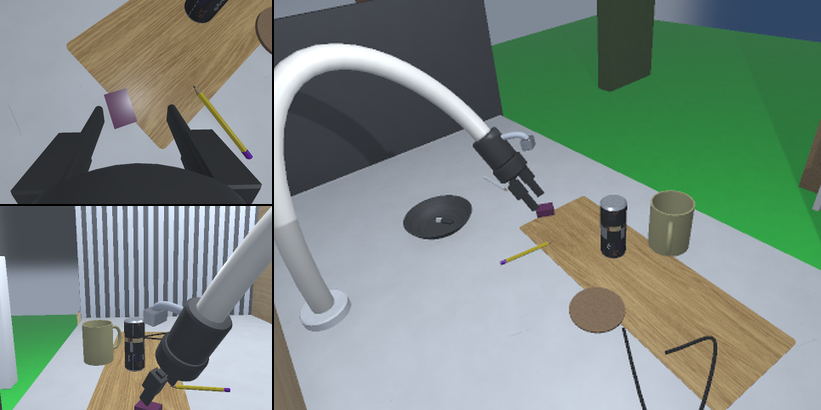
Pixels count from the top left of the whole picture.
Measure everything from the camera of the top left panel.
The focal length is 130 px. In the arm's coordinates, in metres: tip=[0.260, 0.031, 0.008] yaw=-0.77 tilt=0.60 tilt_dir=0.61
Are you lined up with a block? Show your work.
Block: at (120, 108)
Where the gripper would land if lowered straight down: (132, 115)
Error right in the image: about -0.015 m
Error up in the image: about 0.009 m
Image right, in the arm's axes = (cos(yaw), sin(yaw)) = (cos(-0.77), sin(-0.77)) = (0.718, -0.696)
Image up, in the arm's axes = (-sin(yaw), cos(yaw)) = (0.696, 0.718)
Move = error right * image right + error up * image up = -0.015 * (0.718, -0.696) + 0.009 * (0.696, 0.718) = (-0.005, 0.017) m
New position = tip + move = (0.260, 0.031) + (-0.005, 0.017) = (0.255, 0.048) m
Distance to move = sqrt((-0.005)^2 + 0.017^2) = 0.018 m
Lined up (within 0.02 m)? 0.018 < 0.02, so yes
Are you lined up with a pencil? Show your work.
Pencil: at (223, 124)
Where the gripper would land if lowered straight down: (132, 115)
Error right in the image: about 0.132 m
Error up in the image: about -0.013 m
Image right, in the arm's axes = (cos(yaw), sin(yaw)) = (cos(-0.77), sin(-0.77)) = (0.718, -0.696)
Image up, in the arm's axes = (-sin(yaw), cos(yaw)) = (0.696, 0.718)
Move = error right * image right + error up * image up = 0.132 * (0.718, -0.696) + (-0.013) * (0.696, 0.718) = (0.086, -0.101) m
New position = tip + move = (0.260, 0.031) + (0.086, -0.101) = (0.346, -0.070) m
Distance to move = sqrt(0.086^2 + (-0.101)^2) = 0.133 m
Lined up (within 0.02 m)? 0.133 >= 0.02, so no
